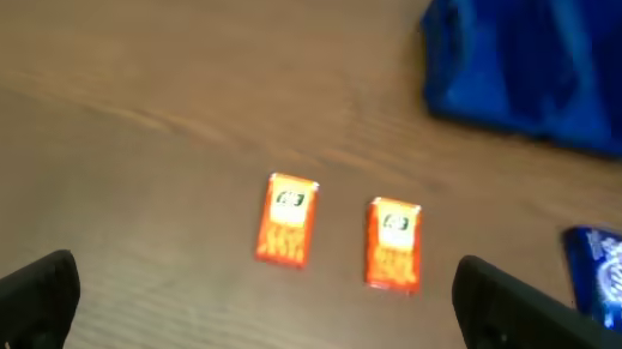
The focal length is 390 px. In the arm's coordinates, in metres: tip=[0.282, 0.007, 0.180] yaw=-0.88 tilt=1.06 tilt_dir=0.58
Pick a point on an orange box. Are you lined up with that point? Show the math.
Orange box: at (291, 193)
Spot straight below the gripper: (218, 343)
Error right in the image ≈ 0.046 m
Error up in the image ≈ 0.105 m
Image right, in the arm's axes = (cos(yaw), sin(yaw)) = (cos(-0.88), sin(-0.88)) = (0.637, -0.771)
Image up, in the arm's axes = (-sin(yaw), cos(yaw)) = (0.771, 0.637)
Move = error right × image right + error up × image up = 0.046 × (0.637, -0.771) + 0.105 × (0.771, 0.637) = (0.110, 0.031) m
Goal = tip + move = (0.282, 0.007) + (0.110, 0.031) = (0.392, 0.038) m
Distance to move = √(0.110² + 0.031²) = 0.114 m
Lined up (within 0.02 m)? 0.114 ≥ 0.02, so no
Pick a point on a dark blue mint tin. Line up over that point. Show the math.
Dark blue mint tin: at (603, 260)
Spot straight below the gripper: (218, 343)
Error right in the image ≈ 0.272 m
Error up in the image ≈ 0.064 m
Image right, in the arm's axes = (cos(yaw), sin(yaw)) = (cos(-0.88), sin(-0.88)) = (0.637, -0.771)
Image up, in the arm's axes = (-sin(yaw), cos(yaw)) = (0.771, 0.637)
Move = error right × image right + error up × image up = 0.272 × (0.637, -0.771) + 0.064 × (0.771, 0.637) = (0.223, -0.169) m
Goal = tip + move = (0.282, 0.007) + (0.223, -0.169) = (0.505, -0.162) m
Distance to move = √(0.223² + (-0.169)²) = 0.280 m
Lined up before the move (within 0.02 m)? 0.280 ≥ 0.02, so no
